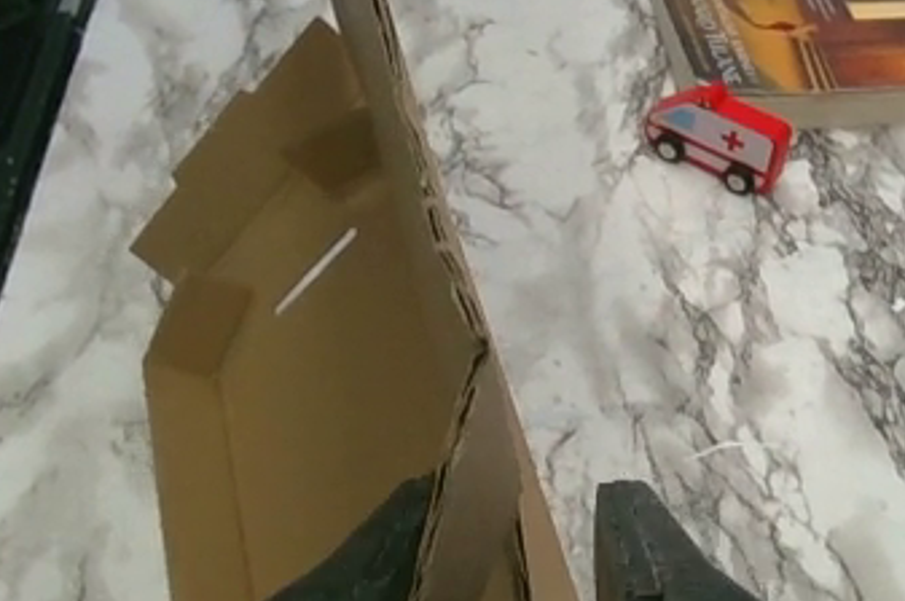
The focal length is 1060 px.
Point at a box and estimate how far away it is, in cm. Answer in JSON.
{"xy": [320, 366], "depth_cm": 34.1}
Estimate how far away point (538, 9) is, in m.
0.598
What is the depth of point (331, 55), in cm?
34.5
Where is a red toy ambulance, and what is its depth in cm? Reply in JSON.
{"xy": [702, 124], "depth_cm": 50.3}
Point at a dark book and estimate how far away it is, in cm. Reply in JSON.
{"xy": [839, 44], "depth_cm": 56.0}
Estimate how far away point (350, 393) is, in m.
0.326
